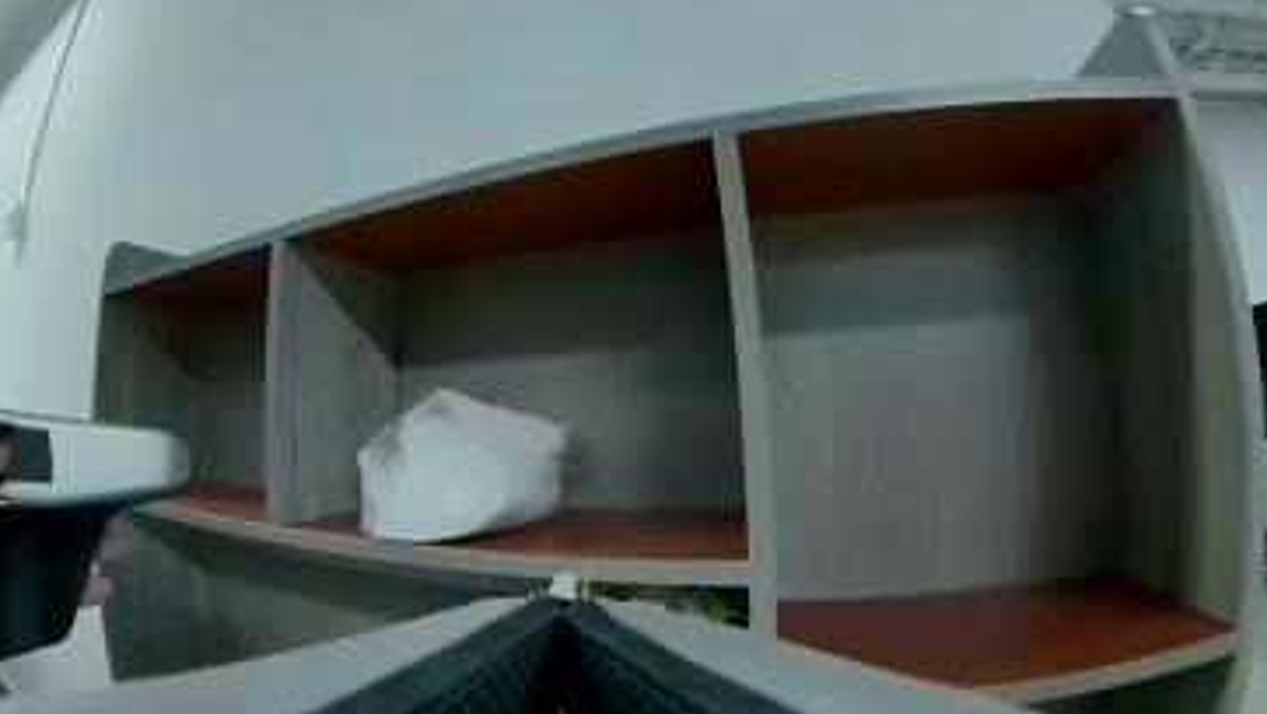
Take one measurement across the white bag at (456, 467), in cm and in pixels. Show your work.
Actual span ≈ 12.3 cm
Edges: (362, 467), (558, 467)
Span in the image = 558 − 362 = 196 px
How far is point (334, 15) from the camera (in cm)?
54.3
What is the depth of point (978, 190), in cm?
29.9
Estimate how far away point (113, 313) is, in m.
0.456
